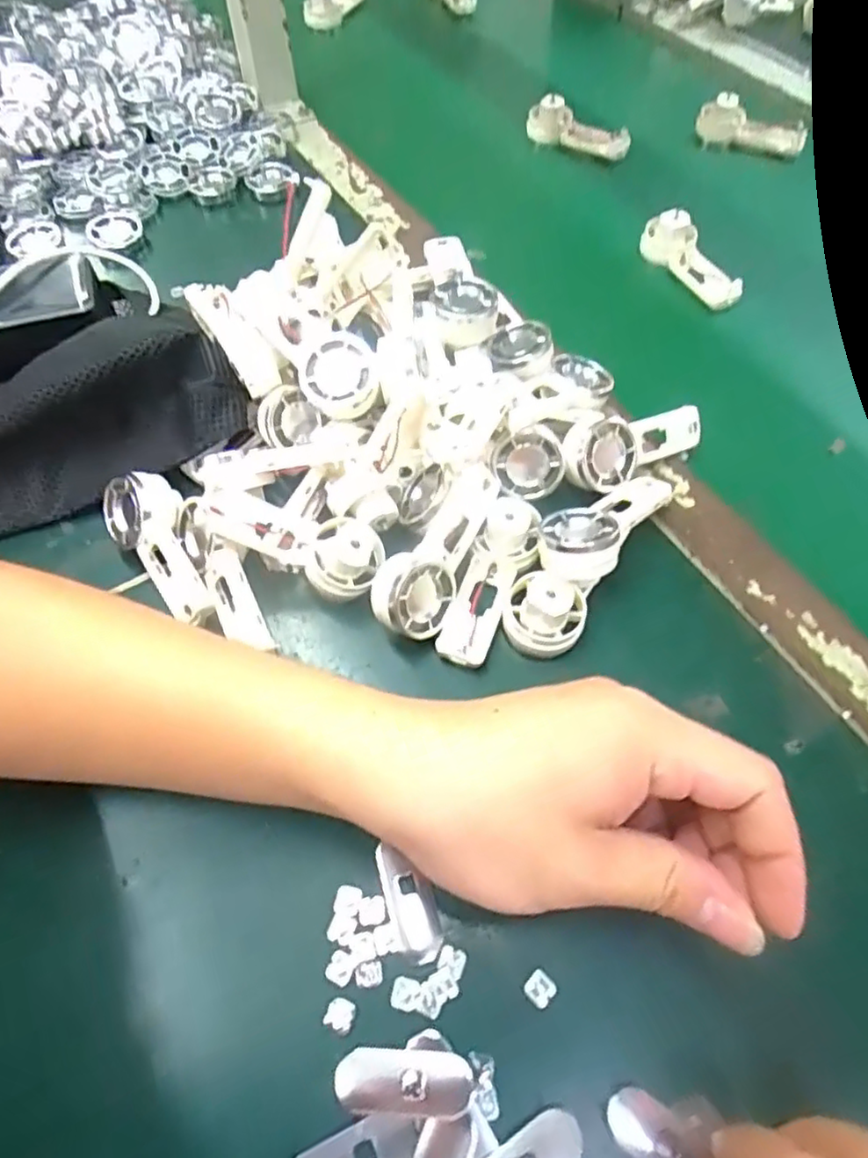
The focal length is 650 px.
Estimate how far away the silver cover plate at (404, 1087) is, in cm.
24.4
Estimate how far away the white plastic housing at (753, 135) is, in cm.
58.6
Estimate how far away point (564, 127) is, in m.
0.571
